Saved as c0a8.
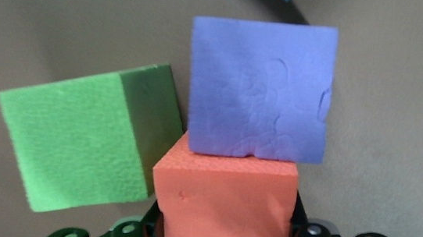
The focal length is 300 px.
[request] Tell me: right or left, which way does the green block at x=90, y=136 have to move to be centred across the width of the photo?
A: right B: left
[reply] A
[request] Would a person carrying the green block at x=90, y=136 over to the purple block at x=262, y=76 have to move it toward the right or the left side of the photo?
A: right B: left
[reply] A
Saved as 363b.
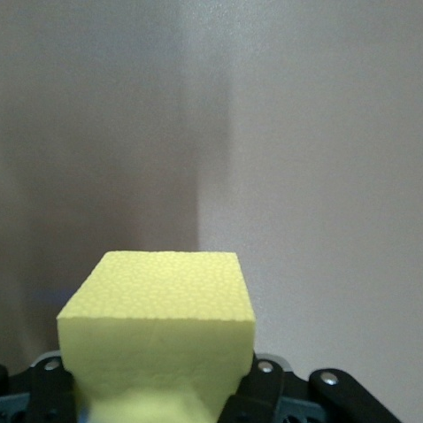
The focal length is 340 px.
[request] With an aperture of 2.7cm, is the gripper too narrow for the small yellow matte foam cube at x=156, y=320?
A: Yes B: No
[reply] A
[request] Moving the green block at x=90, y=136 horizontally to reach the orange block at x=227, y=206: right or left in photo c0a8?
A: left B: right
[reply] B
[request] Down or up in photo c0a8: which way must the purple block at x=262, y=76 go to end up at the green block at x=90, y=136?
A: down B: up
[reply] A
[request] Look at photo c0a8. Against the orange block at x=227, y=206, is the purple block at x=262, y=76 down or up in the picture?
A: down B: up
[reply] B
